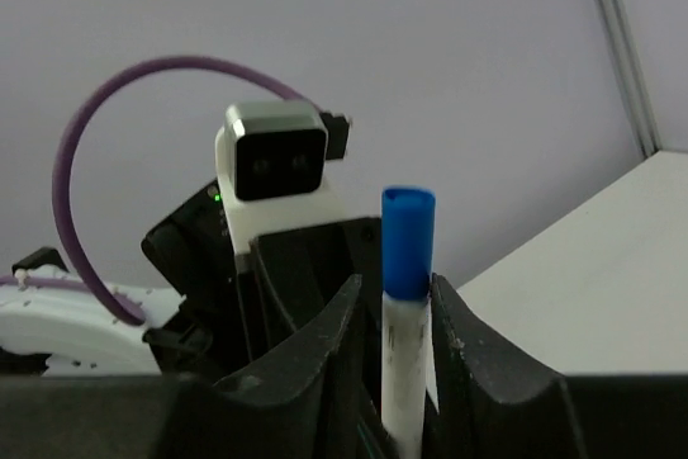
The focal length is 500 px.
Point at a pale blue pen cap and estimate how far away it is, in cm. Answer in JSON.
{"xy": [407, 218], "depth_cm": 13.6}
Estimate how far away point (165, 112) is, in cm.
63.8
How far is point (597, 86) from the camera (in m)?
0.858
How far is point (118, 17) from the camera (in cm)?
59.7
